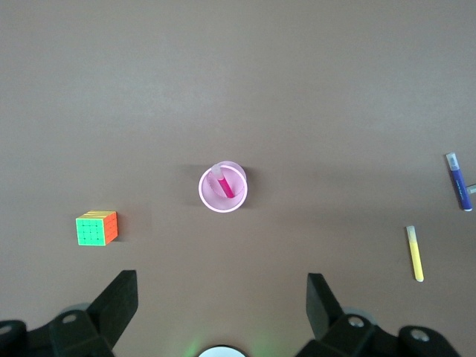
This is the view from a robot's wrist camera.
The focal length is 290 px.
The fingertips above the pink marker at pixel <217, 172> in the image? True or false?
false

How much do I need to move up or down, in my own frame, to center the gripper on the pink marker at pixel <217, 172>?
4.6 centimeters up

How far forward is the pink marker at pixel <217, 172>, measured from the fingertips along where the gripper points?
37.6 centimeters

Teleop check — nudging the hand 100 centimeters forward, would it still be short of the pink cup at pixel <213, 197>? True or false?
false

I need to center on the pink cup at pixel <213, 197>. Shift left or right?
left

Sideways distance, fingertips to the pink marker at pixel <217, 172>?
3.2 centimeters left

